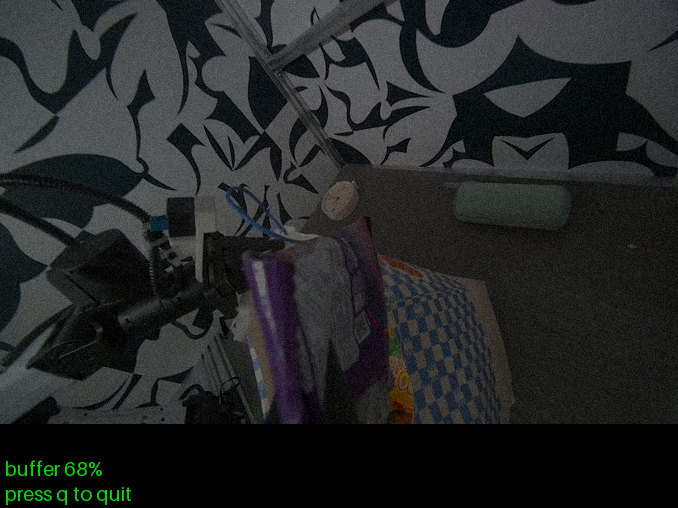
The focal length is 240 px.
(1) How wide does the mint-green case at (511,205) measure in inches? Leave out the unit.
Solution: 3.0
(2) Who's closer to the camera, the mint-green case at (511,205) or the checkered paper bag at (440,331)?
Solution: checkered paper bag
